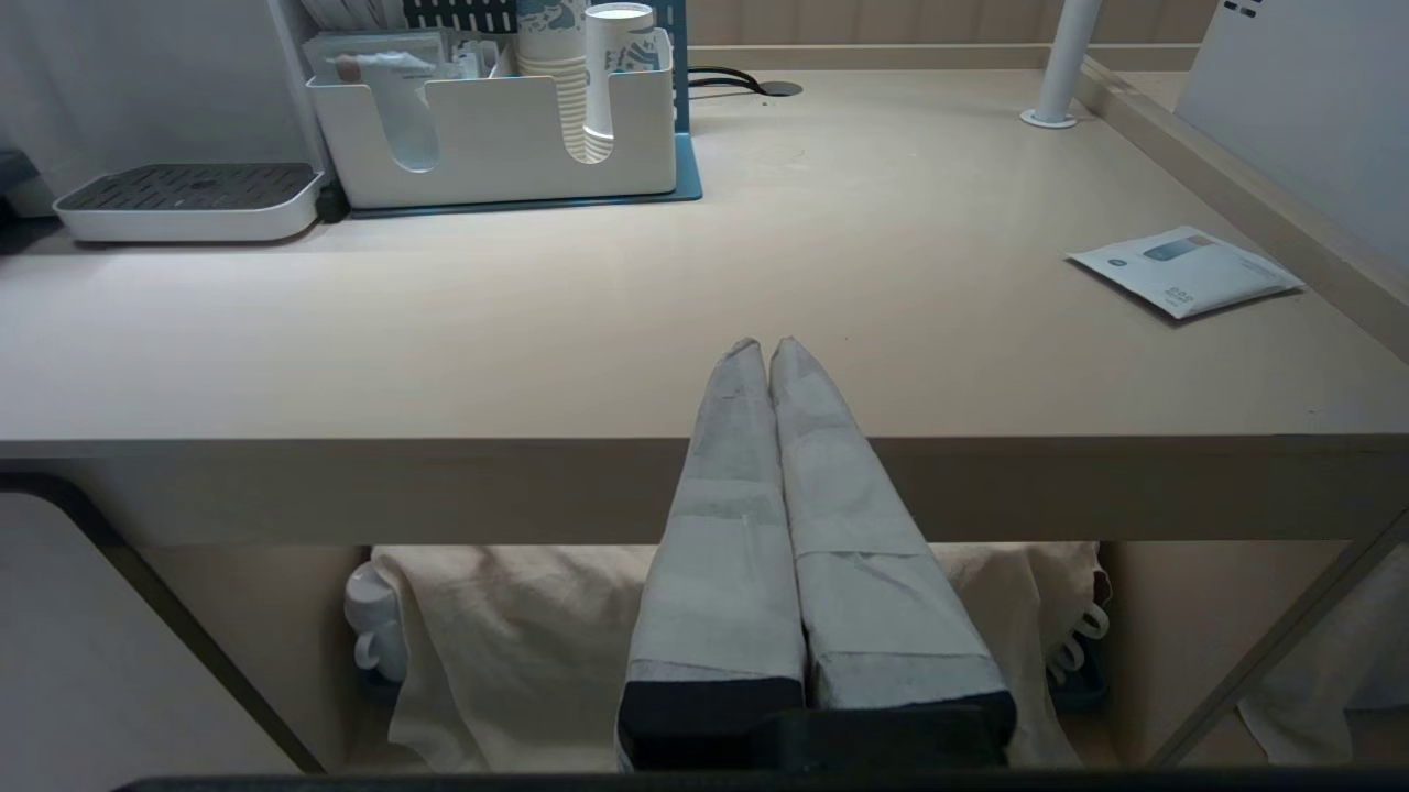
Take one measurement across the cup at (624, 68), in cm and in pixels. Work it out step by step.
Real span ≈ 5.6 cm
Endpoints: (588, 69), (660, 68)
Span in the image = √((660 − 588)² + (69 − 68)²) = 72 px
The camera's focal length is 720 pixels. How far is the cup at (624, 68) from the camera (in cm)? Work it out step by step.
Distance = focal length × real span ÷ span in the image = 720 × 5.6 ÷ 72 = 56.0 cm
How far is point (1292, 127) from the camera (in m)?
0.561
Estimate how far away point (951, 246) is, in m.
0.551
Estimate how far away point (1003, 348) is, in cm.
45.1
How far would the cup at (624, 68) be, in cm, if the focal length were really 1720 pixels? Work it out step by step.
Distance = focal length × real span ÷ span in the image = 1720 × 5.6 ÷ 72 = 133.8 cm
